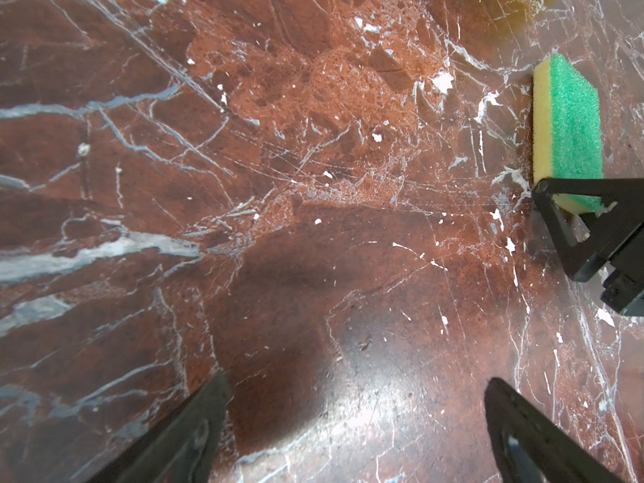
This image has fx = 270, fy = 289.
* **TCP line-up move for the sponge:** 181 mm to the right, then 84 mm up
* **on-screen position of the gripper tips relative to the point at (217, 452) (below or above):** above
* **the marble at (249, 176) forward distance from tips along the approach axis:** 69 mm
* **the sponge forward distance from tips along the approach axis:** 193 mm
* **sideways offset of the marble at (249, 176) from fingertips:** 51 mm to the left
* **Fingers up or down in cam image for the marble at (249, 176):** up
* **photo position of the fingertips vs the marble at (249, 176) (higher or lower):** lower
